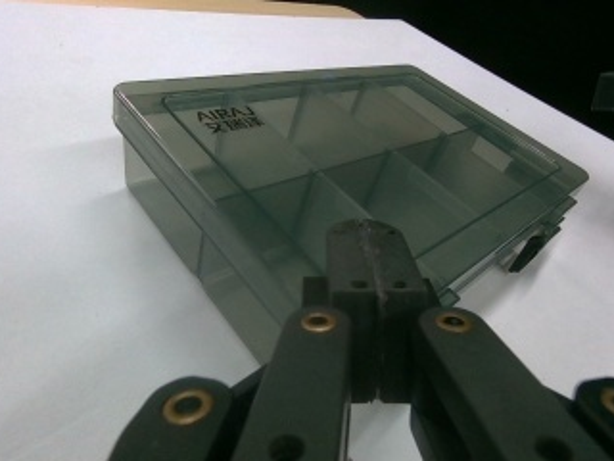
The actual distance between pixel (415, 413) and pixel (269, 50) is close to 331 millimeters.
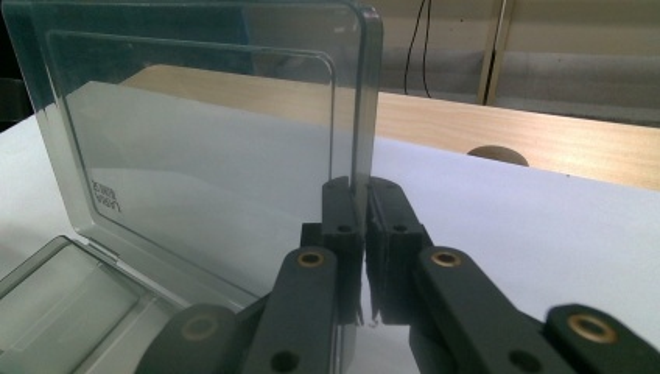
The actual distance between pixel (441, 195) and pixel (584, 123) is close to 171 millimeters.
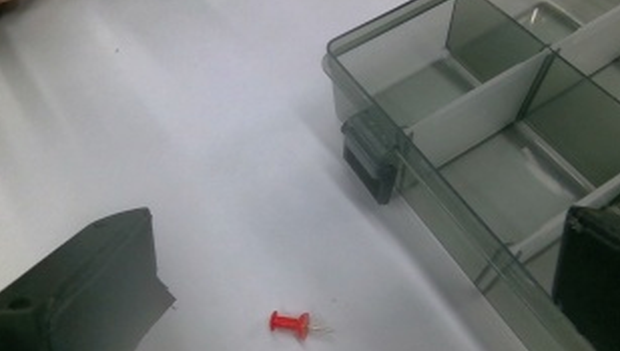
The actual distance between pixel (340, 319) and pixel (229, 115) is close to 107 millimeters.
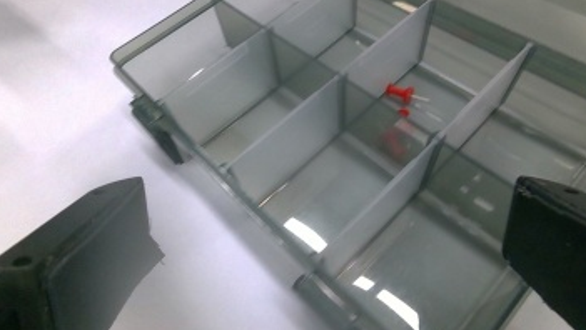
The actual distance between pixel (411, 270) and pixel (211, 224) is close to 91 millimeters.
